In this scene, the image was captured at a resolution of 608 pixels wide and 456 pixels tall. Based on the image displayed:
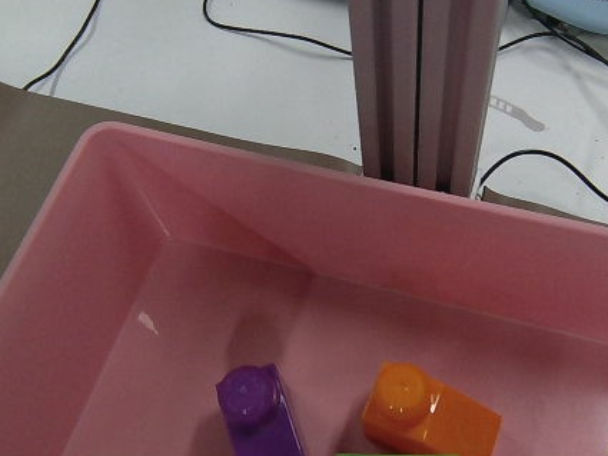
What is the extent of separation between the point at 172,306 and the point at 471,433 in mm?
186

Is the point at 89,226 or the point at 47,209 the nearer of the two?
the point at 47,209

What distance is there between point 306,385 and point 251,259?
3.39 inches

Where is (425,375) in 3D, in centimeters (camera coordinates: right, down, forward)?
(5.6, 6.8, 29.9)

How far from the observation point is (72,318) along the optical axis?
34.5 centimetres

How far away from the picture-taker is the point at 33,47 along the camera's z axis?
0.677 metres

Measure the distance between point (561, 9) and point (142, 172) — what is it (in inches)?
16.19

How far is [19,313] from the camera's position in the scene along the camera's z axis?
1.010 ft

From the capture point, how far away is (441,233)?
31.4cm

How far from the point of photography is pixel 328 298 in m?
0.383

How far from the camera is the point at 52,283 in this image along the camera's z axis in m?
0.325

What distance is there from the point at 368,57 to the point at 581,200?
0.295 m

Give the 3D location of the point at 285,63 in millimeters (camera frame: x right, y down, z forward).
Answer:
(-17, -153, 625)

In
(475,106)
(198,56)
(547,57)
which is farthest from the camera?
(198,56)

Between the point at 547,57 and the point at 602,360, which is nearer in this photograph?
the point at 602,360

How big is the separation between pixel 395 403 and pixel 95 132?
0.196m

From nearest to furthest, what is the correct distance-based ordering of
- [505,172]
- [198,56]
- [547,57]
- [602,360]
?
[602,360] < [505,172] < [547,57] < [198,56]

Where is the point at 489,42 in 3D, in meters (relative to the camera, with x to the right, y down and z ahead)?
(0.074, -0.074, 0.264)

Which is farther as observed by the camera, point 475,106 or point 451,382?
point 451,382

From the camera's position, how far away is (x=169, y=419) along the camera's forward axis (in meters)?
0.361

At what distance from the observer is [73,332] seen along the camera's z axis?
1.145ft

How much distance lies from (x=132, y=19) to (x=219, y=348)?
42.8 centimetres

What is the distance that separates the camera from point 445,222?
0.998ft
